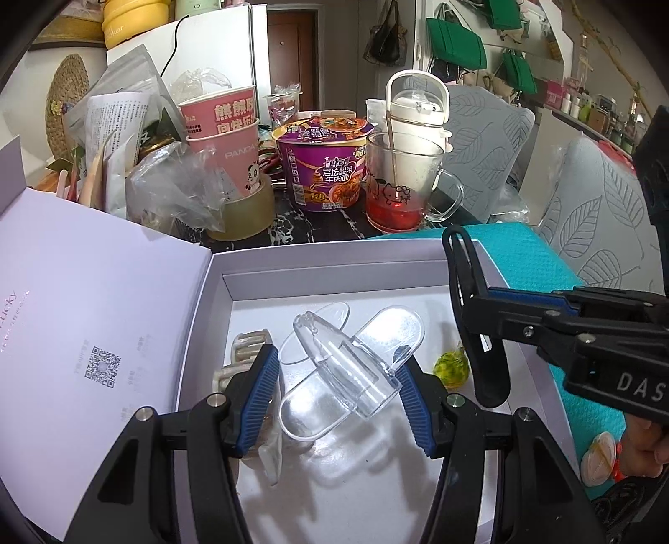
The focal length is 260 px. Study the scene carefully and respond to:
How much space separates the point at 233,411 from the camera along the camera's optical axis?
0.233 feet

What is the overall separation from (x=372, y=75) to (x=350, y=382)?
262.9 centimetres

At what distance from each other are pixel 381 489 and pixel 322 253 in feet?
0.562

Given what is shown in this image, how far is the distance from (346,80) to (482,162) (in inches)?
109.33

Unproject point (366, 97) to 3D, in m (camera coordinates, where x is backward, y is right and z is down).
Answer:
(-2.127, 0.338, -1.915)

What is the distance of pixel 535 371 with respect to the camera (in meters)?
0.125

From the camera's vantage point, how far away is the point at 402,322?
0.117m

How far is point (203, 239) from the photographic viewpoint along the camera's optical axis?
0.300 meters

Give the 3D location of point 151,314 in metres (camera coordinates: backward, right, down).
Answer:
(-0.123, -0.107, 0.018)

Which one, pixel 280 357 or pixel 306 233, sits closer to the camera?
pixel 280 357

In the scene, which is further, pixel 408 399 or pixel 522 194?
pixel 522 194

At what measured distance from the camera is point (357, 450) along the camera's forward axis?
13.9cm

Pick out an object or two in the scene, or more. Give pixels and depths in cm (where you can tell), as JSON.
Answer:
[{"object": "clear plastic hair clip", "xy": [346, 368]}, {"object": "open white box", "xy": [218, 293], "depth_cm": 18.3}, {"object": "glass mug", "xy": [401, 184]}, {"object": "tape roll", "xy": [247, 209], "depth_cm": 28.3}, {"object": "noodle bowl", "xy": [322, 163], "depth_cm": 27.7}]

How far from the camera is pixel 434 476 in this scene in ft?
0.400

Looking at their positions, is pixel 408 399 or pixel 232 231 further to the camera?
pixel 232 231

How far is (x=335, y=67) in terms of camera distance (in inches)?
92.36

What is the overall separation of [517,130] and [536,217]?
1196 millimetres

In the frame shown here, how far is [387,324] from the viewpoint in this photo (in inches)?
4.68
